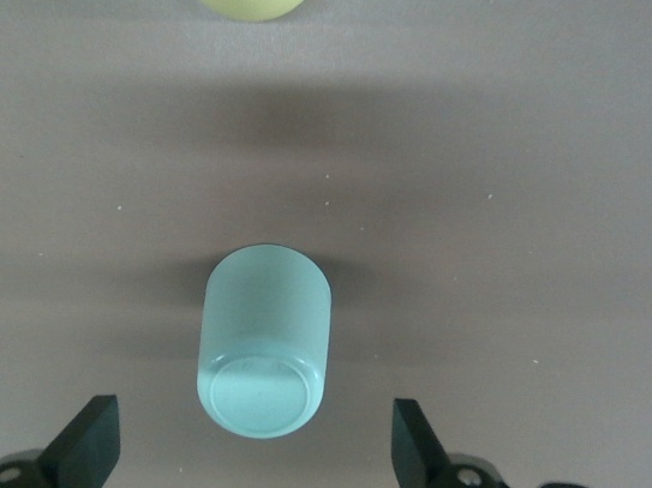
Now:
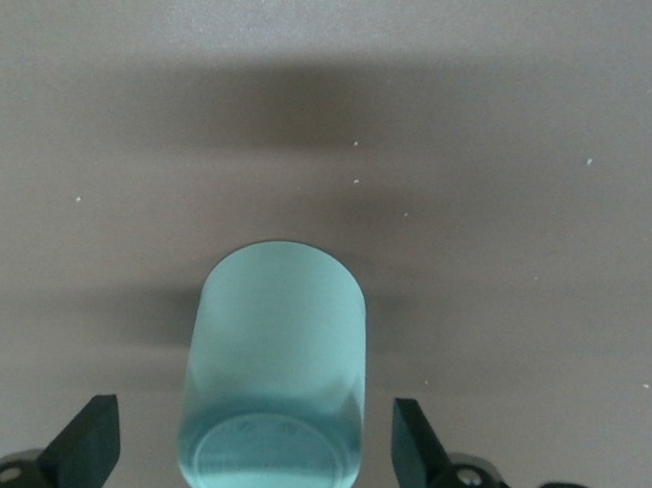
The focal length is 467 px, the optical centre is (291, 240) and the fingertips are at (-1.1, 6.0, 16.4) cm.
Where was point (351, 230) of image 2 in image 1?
[323, 239]
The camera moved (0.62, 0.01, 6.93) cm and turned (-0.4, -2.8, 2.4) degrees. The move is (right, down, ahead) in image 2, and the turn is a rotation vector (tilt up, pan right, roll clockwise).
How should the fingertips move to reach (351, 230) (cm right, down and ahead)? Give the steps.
Same point in image 1: (323, 239)
Lens distortion: small
Without the rotation = (323, 239) rotated by (0.4, 2.8, -2.4) degrees = (346, 234)
Shift in x = 346 - 351 = -5 px, too small to triangulate
Depth: about 19.4 cm
Right of the camera = (x - centre x) * depth / focal length = (351 - 291) * 19.4 / 467 = 2.5 cm
Down from the camera = (y - centre y) * depth / focal length = (230 - 240) * 19.4 / 467 = -0.4 cm
Offset = (right, down, depth) - fingertips = (2.5, -0.4, 19.4) - (-1.1, 6.0, 16.4) = (3.6, -6.4, 3.0) cm
If I closed now, would that point be between the fingertips? no
